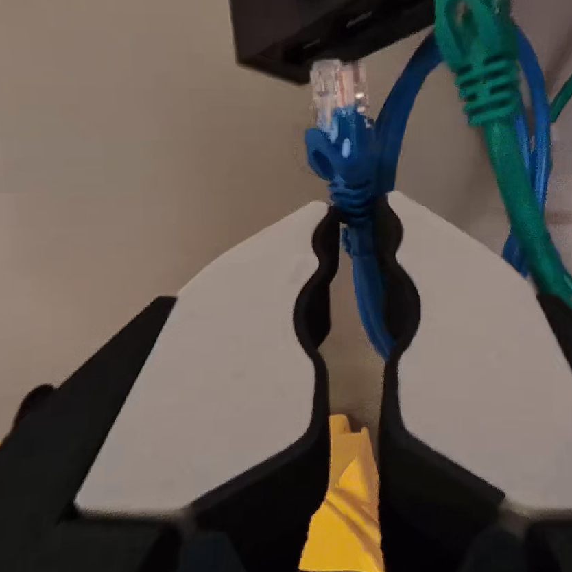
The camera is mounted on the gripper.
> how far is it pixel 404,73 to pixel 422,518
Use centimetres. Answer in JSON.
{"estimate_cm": 11.1}
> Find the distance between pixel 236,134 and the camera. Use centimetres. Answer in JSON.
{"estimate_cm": 30.0}
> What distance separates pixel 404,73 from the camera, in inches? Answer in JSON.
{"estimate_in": 5.5}
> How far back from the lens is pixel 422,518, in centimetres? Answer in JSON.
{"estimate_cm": 7.4}
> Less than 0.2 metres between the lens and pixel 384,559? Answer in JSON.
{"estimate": false}
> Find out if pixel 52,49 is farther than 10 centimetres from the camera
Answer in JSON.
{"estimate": true}
